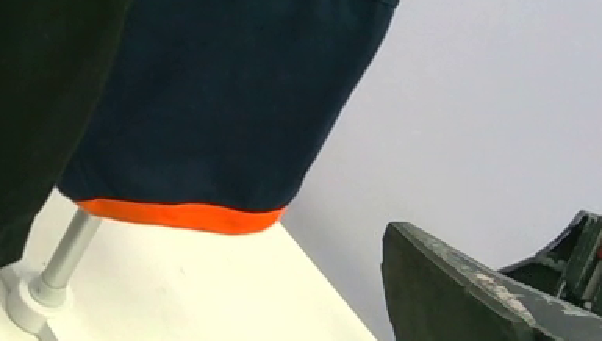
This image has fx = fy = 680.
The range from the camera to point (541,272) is 46.6 cm.
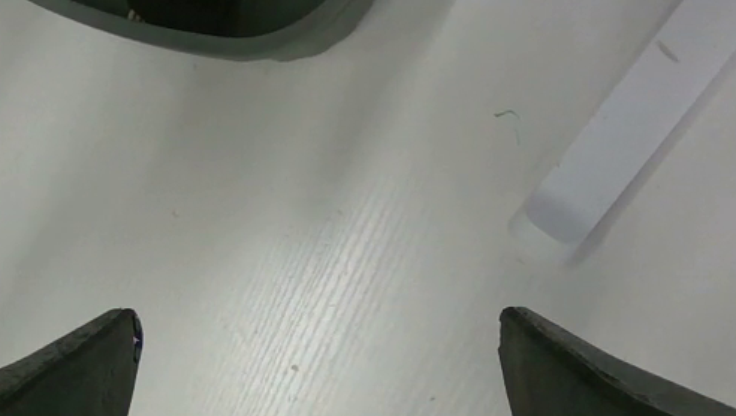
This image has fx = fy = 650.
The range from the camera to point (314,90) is 33.2 cm.
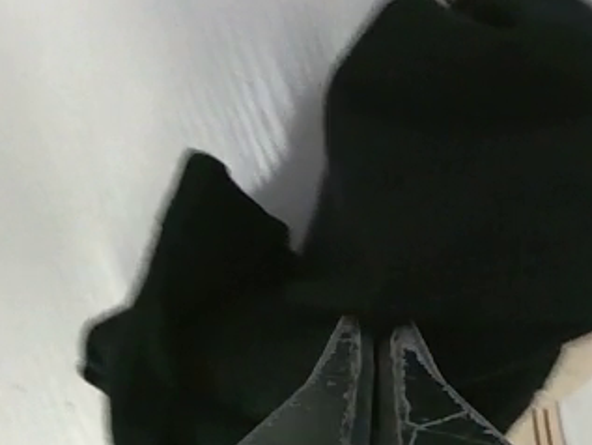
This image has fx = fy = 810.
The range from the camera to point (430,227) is 17.2 cm.
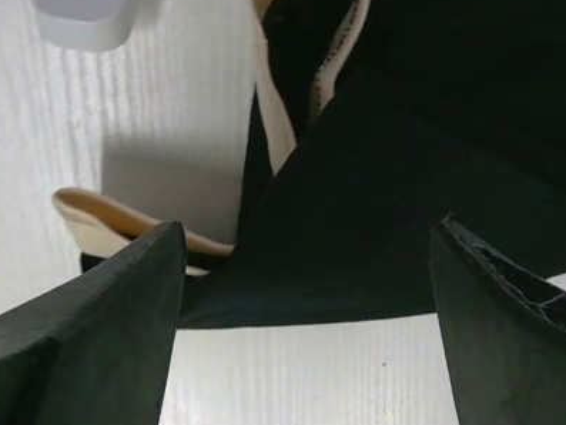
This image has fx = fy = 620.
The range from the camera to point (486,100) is 20.4 cm.
